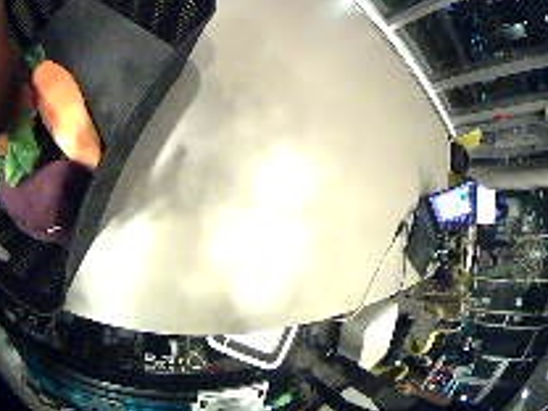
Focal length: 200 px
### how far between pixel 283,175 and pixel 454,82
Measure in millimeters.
3009 millimeters

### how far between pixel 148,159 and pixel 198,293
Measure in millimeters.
218 millimeters

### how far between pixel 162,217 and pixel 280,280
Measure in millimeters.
242 millimeters

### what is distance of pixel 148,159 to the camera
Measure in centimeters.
24.4 centimeters

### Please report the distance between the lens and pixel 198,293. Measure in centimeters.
30.5 centimeters

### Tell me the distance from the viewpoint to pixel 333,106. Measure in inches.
16.1 inches

